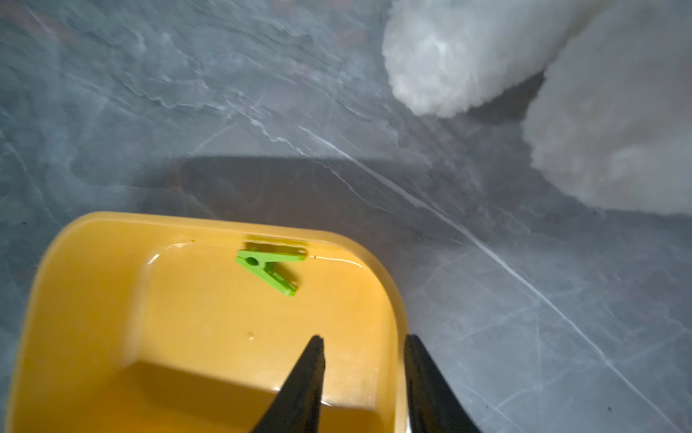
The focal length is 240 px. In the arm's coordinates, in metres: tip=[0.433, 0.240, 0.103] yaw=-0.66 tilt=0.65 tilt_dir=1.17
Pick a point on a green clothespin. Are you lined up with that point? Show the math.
Green clothespin: at (258, 262)
Spot straight below the gripper: (378, 305)
Error right in the picture ~ -0.091 m
Error up in the picture ~ 0.028 m
Picture right, in the arm's axes = (cos(yaw), sin(yaw)) = (cos(-0.66), sin(-0.66)) = (0.790, -0.613)
Picture up, in the arm's axes = (-sin(yaw), cos(yaw)) = (0.613, 0.790)
Move = error right * picture right + error up * picture up = -0.091 * (0.790, -0.613) + 0.028 * (0.613, 0.790) = (-0.055, 0.078) m
Goal = tip + move = (0.433, 0.240) + (-0.055, 0.078) = (0.378, 0.318) m
Length of the move = sqrt((-0.055)**2 + 0.078**2) = 0.095 m
Lined up (within 0.02 m)? 0.095 >= 0.02, so no
